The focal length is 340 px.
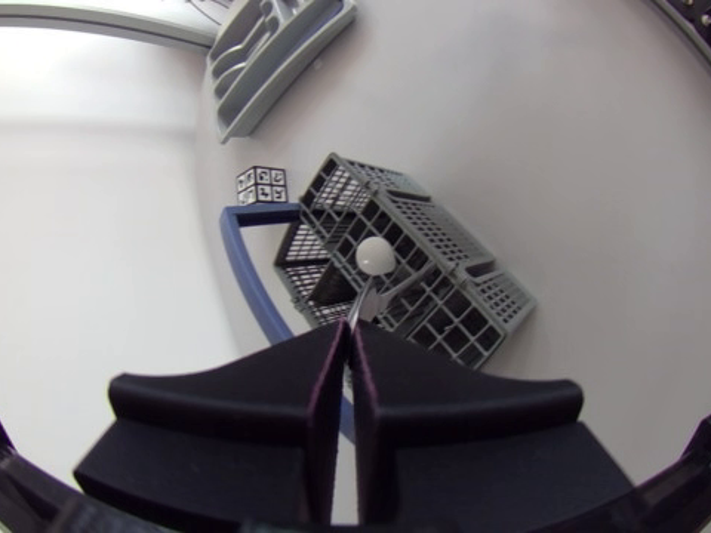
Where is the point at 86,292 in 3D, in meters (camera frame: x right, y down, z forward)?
(-0.537, 0.064, 0.515)

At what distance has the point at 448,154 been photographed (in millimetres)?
341

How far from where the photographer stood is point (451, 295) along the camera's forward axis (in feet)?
0.751

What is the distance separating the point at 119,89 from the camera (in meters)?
0.729

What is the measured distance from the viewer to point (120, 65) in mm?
754

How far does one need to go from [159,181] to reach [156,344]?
0.419m

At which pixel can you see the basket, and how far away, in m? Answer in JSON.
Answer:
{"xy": [430, 282], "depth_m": 0.241}

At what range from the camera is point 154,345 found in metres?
0.581

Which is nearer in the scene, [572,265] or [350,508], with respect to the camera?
[572,265]

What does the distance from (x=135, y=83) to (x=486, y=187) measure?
1.074 m

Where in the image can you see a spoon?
(375, 258)

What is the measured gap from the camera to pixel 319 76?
461mm

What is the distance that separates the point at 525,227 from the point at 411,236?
0.133 m

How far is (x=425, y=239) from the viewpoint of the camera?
0.797 feet

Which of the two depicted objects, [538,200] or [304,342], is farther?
[538,200]

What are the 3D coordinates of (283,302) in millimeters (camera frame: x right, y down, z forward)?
(-122, 63, 560)

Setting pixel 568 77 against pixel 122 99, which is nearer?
pixel 568 77

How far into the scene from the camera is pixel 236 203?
2.139ft

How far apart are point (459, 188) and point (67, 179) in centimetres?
81.8
